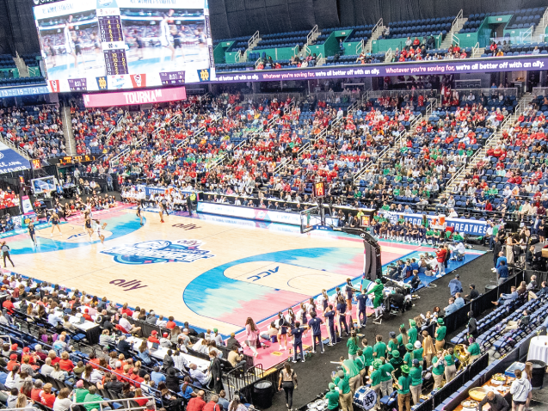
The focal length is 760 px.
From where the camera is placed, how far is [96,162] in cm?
4300

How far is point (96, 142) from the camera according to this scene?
4503 centimetres

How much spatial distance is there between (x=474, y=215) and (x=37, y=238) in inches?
672

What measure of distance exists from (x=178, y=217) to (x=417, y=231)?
11.9 meters

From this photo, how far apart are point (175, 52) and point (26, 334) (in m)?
22.3

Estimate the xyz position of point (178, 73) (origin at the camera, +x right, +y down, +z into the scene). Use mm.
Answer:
(-4580, -6450, 37593)

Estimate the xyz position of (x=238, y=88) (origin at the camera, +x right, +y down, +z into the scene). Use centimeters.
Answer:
(-201, -701, 4573)

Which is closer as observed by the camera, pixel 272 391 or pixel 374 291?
pixel 272 391

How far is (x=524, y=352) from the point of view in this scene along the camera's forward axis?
44.4 feet

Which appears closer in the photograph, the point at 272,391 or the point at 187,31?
the point at 272,391

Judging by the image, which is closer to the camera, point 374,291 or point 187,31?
point 374,291

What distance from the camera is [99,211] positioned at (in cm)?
3600

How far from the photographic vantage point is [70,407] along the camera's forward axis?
450 inches

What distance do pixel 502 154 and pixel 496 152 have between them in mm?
284

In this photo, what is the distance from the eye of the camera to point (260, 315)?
63.7ft

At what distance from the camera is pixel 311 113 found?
3908 centimetres

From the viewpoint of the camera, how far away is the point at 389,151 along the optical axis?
32.6 metres

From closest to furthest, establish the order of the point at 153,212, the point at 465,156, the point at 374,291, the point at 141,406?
the point at 141,406, the point at 374,291, the point at 465,156, the point at 153,212

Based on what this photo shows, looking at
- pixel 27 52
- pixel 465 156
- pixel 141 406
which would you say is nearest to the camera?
pixel 141 406

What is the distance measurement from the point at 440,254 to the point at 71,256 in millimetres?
13422

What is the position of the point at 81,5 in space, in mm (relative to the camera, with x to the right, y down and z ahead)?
(-8615, -9032, 35035)

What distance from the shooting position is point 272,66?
130 ft

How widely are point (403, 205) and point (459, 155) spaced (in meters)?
3.89
